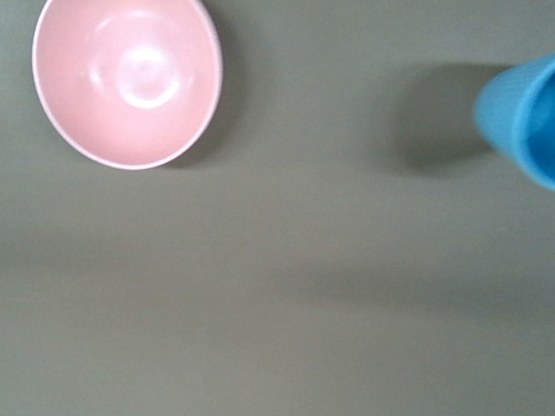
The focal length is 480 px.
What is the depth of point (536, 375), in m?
0.449
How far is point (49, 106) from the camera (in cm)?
35.6
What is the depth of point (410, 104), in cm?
37.1
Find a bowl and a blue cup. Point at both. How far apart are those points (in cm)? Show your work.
Bowl: at (128, 65), depth ≈ 37.3 cm
Blue cup: at (541, 112), depth ≈ 35.8 cm
Difference in the image plane ≈ 31.6 cm
Depth difference = 37.3 - 35.8 = 1.5 cm
Distance = √(difference in the image plane² + depth difference²) = √(31.6² + 1.5²) = 31.6 cm
